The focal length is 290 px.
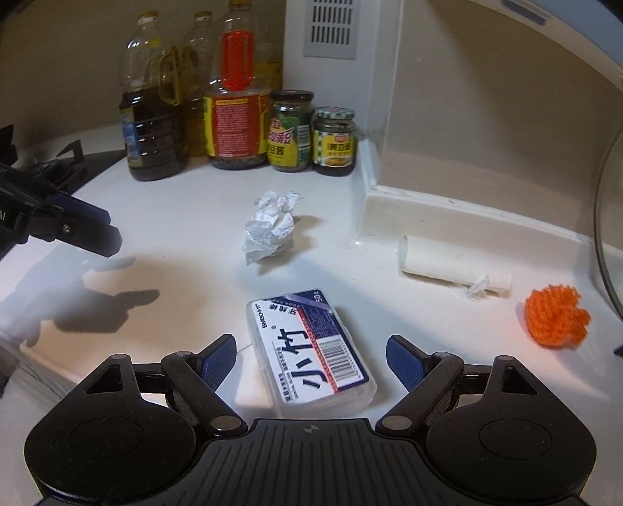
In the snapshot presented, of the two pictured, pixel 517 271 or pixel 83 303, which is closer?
pixel 83 303

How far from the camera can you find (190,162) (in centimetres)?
47.1

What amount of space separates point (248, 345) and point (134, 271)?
0.471 feet

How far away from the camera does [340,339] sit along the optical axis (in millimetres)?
167

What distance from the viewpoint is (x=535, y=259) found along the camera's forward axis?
274mm

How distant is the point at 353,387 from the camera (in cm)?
14.4

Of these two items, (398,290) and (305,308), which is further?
(398,290)

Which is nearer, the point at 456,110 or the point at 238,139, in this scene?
the point at 456,110

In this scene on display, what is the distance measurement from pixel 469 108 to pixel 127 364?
0.979 ft

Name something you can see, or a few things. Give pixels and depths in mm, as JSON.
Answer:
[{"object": "empty paper roll tube", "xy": [454, 263], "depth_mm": 245}, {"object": "orange scrubber", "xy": [557, 315], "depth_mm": 183}]

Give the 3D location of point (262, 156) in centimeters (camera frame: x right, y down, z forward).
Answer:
(-7.5, -18.0, 43.9)

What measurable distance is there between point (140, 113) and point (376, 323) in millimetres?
426

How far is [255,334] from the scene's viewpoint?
175 millimetres

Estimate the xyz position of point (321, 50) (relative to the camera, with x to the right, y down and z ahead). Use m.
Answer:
(0.019, -0.344, 0.365)

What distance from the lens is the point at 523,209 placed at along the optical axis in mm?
256

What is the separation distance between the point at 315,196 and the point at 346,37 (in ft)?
0.891

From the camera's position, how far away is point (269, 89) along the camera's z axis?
0.383m

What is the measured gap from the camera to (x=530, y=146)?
211 mm
